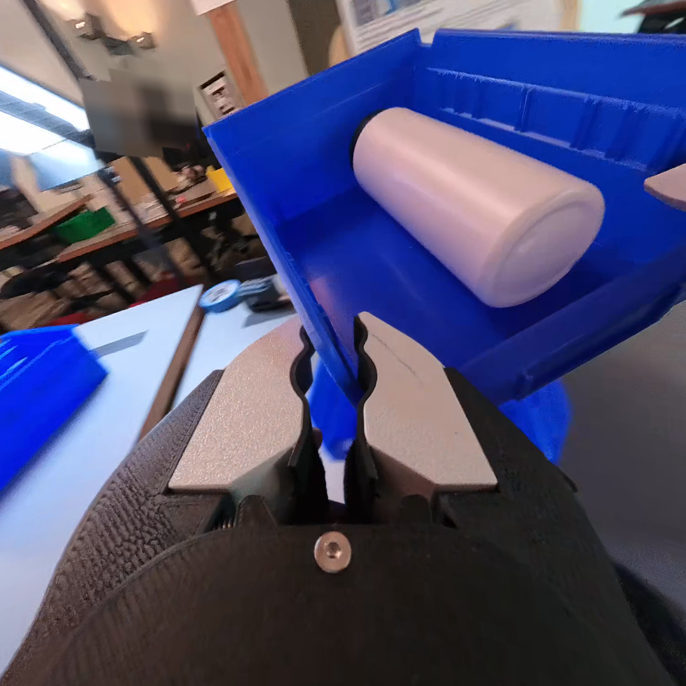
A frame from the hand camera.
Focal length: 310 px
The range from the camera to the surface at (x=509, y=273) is one hundred sixty-four millimetres.
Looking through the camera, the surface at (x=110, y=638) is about forty-one millimetres away.
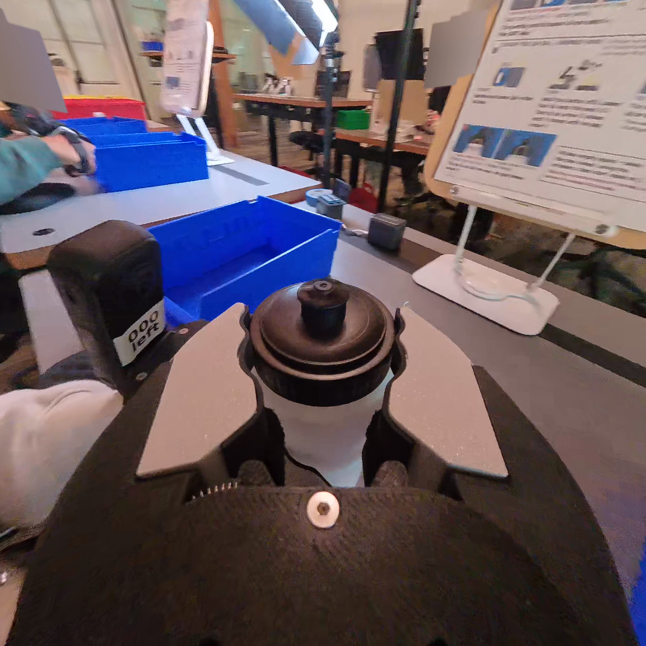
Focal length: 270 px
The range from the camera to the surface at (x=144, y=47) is three thousand three hundred ninety-eight millimetres.
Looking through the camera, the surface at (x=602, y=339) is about four hundred twenty-three millimetres away.
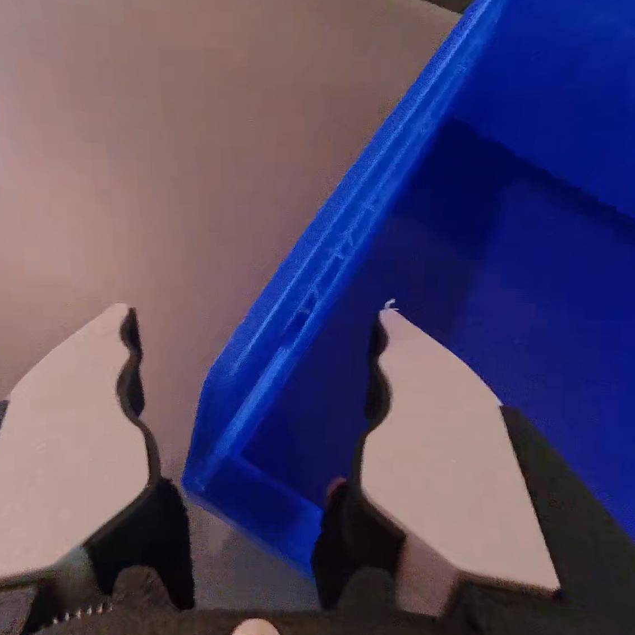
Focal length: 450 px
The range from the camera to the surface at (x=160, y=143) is two hundred thirty-eight millimetres.
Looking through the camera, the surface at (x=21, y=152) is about two hundred eleven millimetres away.
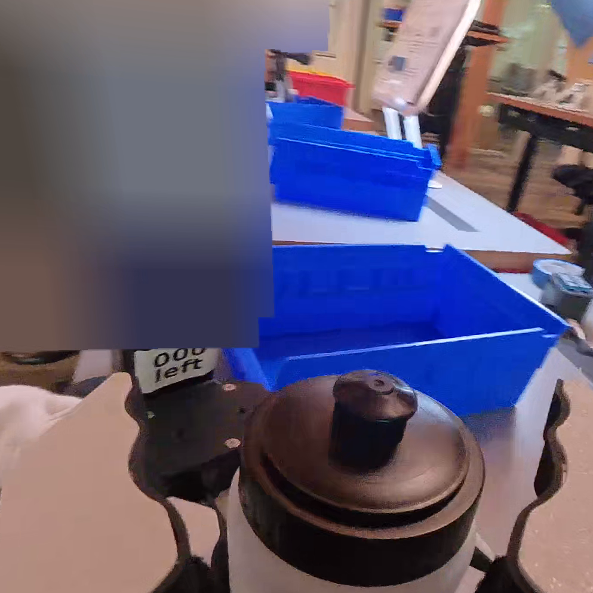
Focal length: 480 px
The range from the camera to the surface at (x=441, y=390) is four hundred twenty millimetres.
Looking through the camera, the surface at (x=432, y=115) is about four thousand five hundred forty-six millimetres away.
